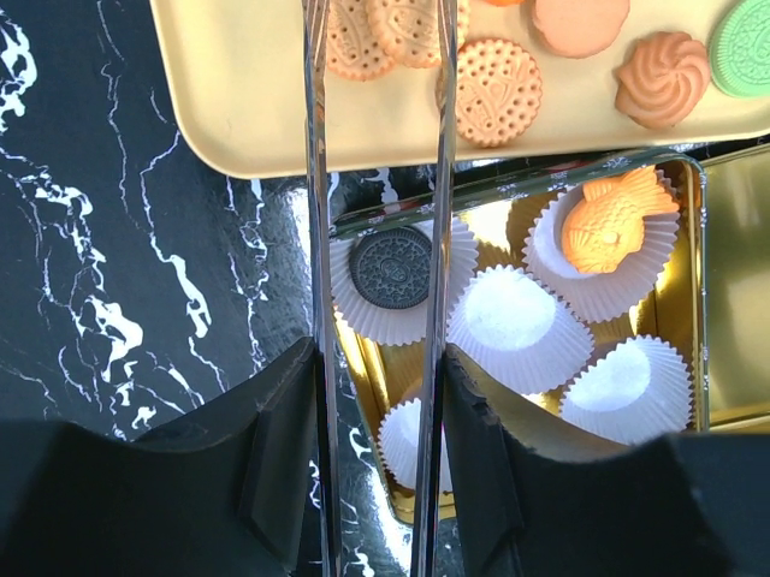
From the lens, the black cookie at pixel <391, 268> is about 24.3 centimetres away.
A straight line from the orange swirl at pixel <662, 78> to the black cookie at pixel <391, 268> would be 15.2 centimetres long.
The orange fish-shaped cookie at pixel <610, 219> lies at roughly 22.0 centimetres from the camera.
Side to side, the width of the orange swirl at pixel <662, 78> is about 3.9 centimetres.
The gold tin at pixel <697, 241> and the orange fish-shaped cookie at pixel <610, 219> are 3.7 centimetres apart.
